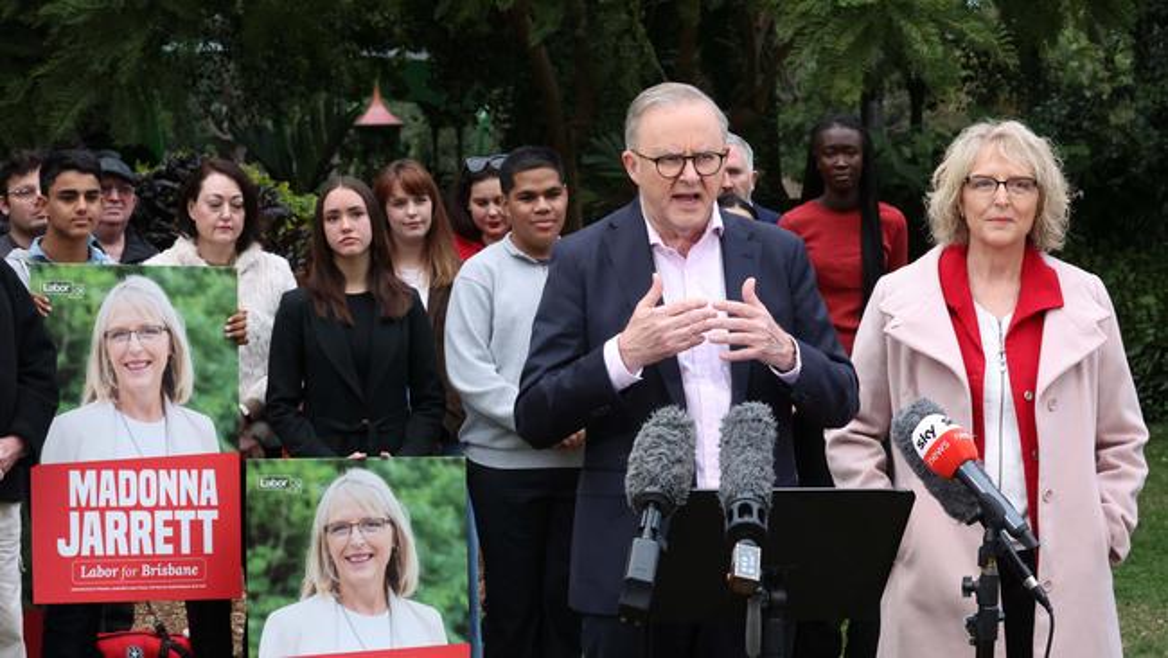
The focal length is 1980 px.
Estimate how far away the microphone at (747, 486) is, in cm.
398.6
